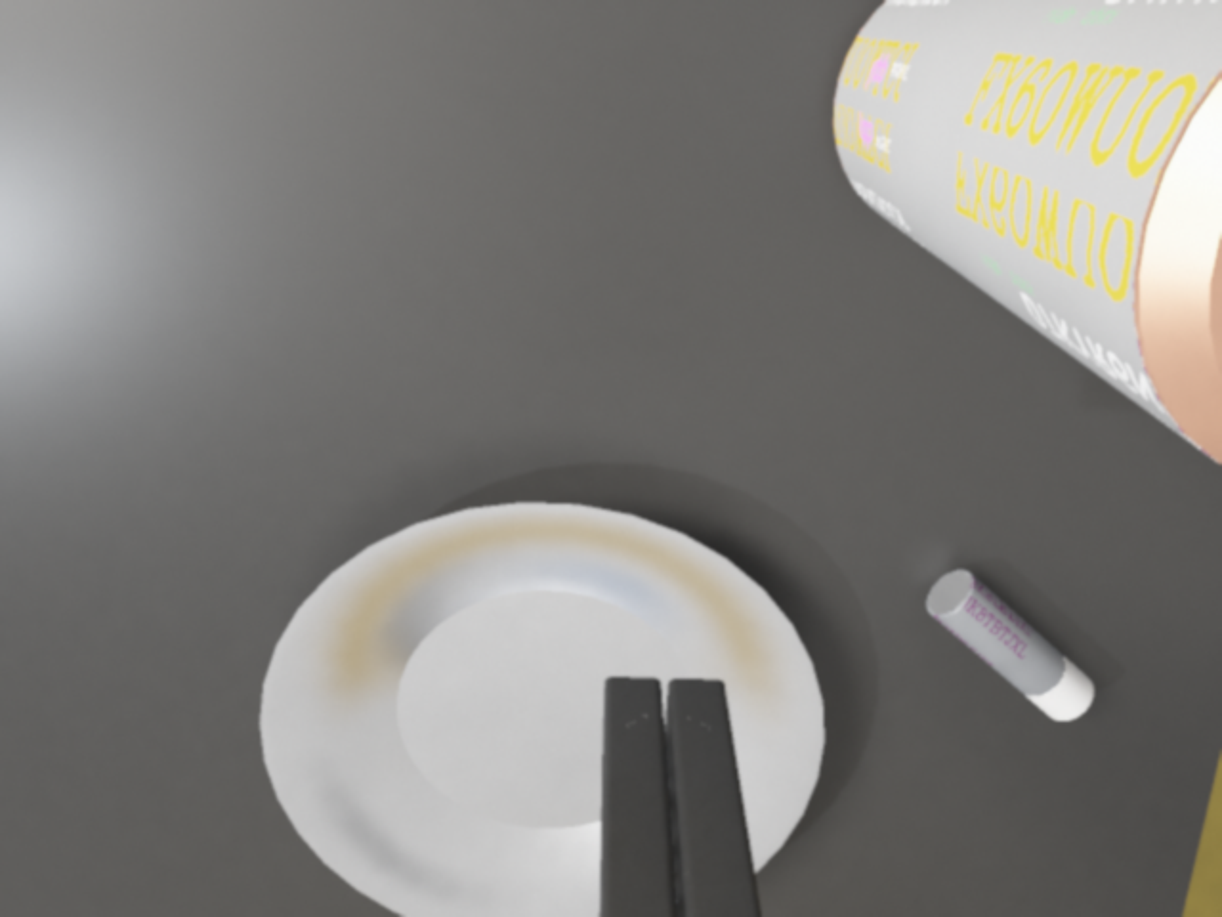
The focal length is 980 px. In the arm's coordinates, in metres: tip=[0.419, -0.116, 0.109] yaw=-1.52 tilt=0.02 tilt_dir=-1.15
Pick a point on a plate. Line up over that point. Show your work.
Plate: pixel (499, 702)
Going straight down, the gripper lands at: (638, 441)
Gap right in the picture ≈ -0.035 m
Gap up in the picture ≈ -0.076 m
Picture right, in the arm's axes = (cos(yaw), sin(yaw)) = (cos(-1.52), sin(-1.52)) = (0.051, -0.999)
Picture up, in the arm's axes = (-sin(yaw), cos(yaw)) = (0.999, 0.051)
Move = gap right × picture right + gap up × picture up = -0.035 × (0.051, -0.999) + (-0.076) × (0.999, 0.051) = (-0.078, 0.031) m
Target = tip + move = (0.419, -0.116) + (-0.078, 0.031) = (0.341, -0.085) m
Length of the move = √((-0.078)² + 0.031²) = 0.084 m
Lined up to begin with (within 0.02 m)? 0.084 ≥ 0.02, so no
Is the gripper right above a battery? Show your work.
Battery: pixel (1009, 644)
Going straight down, the gripper lands at: (638, 441)
Gap right in the picture ≈ 0.095 m
Gap up in the picture ≈ -0.048 m
Picture right, in the arm's axes = (cos(yaw), sin(yaw)) = (cos(-1.52), sin(-1.52)) = (0.051, -0.999)
Picture up, in the arm's axes = (-sin(yaw), cos(yaw)) = (0.999, 0.051)
Move = gap right × picture right + gap up × picture up = 0.095 × (0.051, -0.999) + (-0.048) × (0.999, 0.051) = (-0.043, -0.097) m
Target = tip + move = (0.419, -0.116) + (-0.043, -0.097) = (0.376, -0.213) m
Length of the move = √((-0.043)² + (-0.097)²) = 0.106 m
Lined up (within 0.02 m)? 0.106 ≥ 0.02, so no
